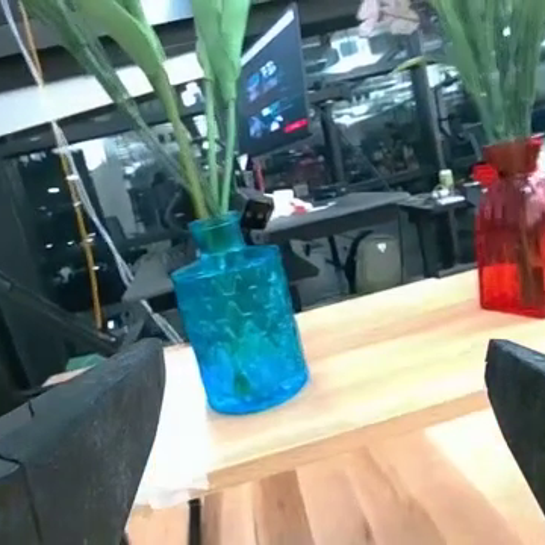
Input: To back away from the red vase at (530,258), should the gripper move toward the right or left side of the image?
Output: Left.
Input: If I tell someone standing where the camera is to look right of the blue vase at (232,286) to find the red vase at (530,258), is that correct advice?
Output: Yes.
